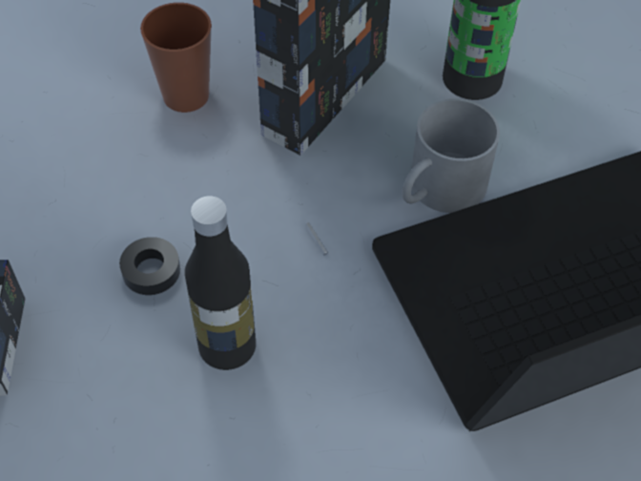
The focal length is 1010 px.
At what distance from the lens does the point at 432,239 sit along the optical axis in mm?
1106

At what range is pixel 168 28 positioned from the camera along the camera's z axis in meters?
1.193

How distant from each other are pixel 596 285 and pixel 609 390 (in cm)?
11.8

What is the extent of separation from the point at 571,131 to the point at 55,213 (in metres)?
0.616

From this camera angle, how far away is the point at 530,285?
107.2cm

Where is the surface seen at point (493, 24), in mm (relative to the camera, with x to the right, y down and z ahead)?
(197, -245, 1141)

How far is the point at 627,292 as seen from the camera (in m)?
1.067

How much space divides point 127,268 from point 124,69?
31.7 centimetres

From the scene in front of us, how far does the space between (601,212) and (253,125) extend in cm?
42.0

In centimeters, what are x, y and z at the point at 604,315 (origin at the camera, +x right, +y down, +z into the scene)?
(29.7, 7.8, 105.0)

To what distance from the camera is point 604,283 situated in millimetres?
1073

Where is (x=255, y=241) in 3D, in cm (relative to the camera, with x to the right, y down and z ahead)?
(-7.2, 0.2, 111.6)

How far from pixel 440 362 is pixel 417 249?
5.49 inches

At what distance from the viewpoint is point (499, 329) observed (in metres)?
1.040

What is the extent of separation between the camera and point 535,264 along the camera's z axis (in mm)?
1087

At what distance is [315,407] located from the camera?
1001 mm

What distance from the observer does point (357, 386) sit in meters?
1.015

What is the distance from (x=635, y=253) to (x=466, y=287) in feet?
0.634
